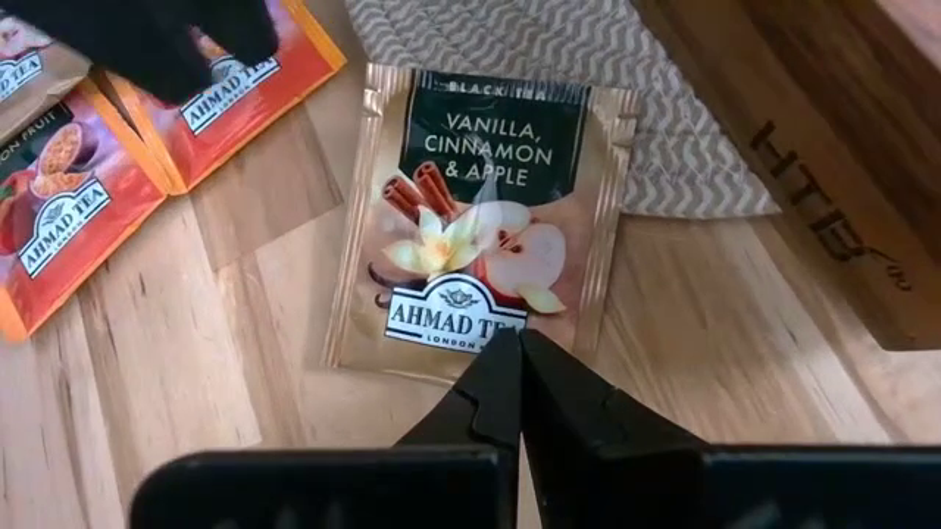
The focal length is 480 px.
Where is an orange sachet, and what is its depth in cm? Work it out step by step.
Pixel: (194, 132)
Endpoints: (142, 136), (328, 37)
Apparent size = √((328 - 142)² + (136 - 37)²) = 211 px
True size ≈ 6.5 cm
Distance from the camera = focal length · true size / apparent size = 480 · 6.5 / 211 = 14.8 cm
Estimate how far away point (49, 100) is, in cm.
15.1
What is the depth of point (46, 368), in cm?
13.8
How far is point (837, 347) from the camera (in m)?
0.103
